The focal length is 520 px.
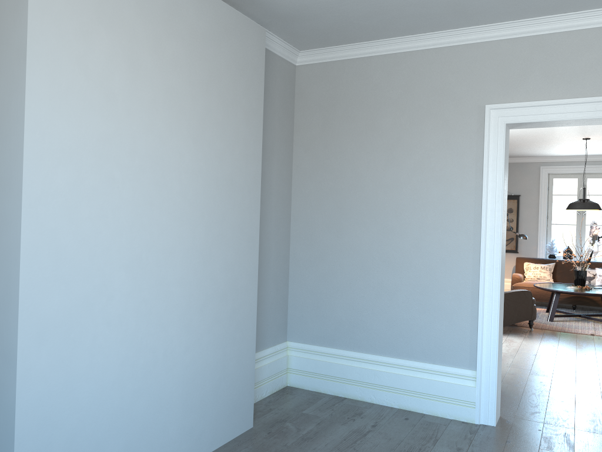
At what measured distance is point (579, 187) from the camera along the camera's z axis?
976cm

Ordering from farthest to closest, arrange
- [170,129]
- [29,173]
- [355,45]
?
[355,45] > [170,129] > [29,173]

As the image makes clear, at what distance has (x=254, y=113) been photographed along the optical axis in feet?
10.9

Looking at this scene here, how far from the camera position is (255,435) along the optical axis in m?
3.28

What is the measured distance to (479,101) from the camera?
365cm

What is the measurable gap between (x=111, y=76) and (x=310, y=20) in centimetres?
173

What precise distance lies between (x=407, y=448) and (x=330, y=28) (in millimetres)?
2845

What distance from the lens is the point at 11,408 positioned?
1.97 meters

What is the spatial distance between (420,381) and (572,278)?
262 inches

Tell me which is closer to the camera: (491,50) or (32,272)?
(32,272)

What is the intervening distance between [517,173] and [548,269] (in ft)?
6.78

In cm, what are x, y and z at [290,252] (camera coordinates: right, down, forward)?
(-9, 25, 435)

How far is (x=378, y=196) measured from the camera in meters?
3.99

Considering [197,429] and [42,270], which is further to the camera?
[197,429]

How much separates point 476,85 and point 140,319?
2.72 m

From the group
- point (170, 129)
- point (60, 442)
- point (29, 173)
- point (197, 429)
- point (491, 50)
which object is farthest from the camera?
point (491, 50)

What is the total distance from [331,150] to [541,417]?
251 centimetres

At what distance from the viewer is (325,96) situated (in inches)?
166

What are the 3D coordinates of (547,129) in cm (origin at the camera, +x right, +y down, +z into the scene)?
(342, -129, 724)

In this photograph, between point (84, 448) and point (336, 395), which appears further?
point (336, 395)

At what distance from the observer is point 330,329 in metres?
4.17

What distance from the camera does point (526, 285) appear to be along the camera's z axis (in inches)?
352

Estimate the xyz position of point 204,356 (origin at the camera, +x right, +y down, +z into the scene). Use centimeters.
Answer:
(-54, 76, 295)
